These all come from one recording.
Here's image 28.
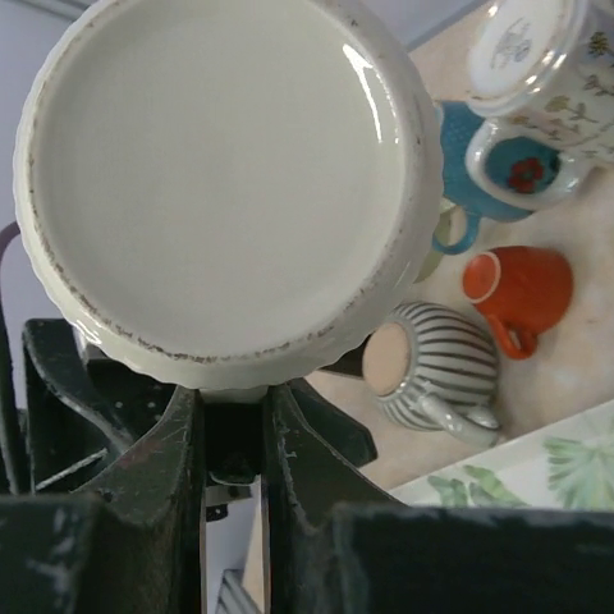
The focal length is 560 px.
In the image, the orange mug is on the right.
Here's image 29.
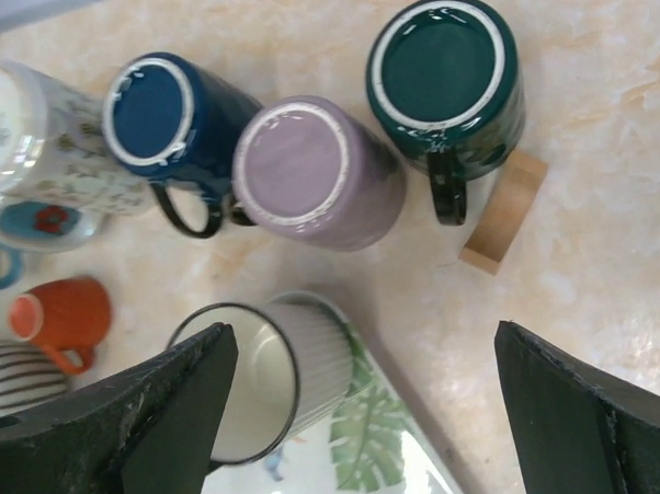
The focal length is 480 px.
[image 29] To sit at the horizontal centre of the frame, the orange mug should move right.
